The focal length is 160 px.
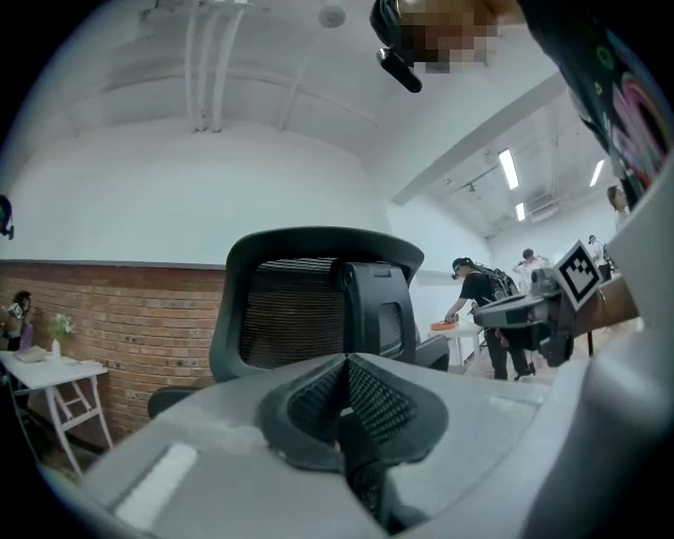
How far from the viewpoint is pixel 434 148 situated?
3.200ft

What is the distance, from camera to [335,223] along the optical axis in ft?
4.262

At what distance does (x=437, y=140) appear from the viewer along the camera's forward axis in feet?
3.056

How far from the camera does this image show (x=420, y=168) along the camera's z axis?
44.10 inches
